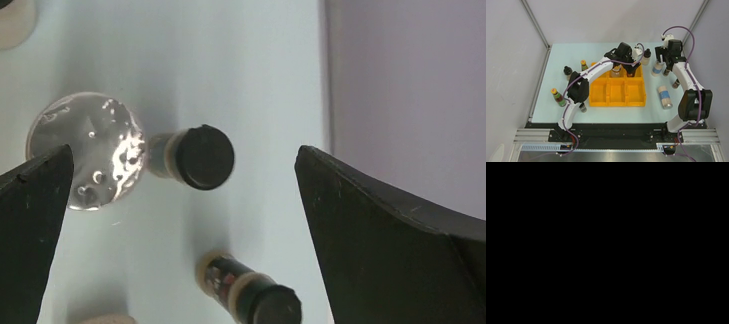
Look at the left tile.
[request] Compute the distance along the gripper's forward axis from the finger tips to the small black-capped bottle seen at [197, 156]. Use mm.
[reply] Roughly 53 millimetres.
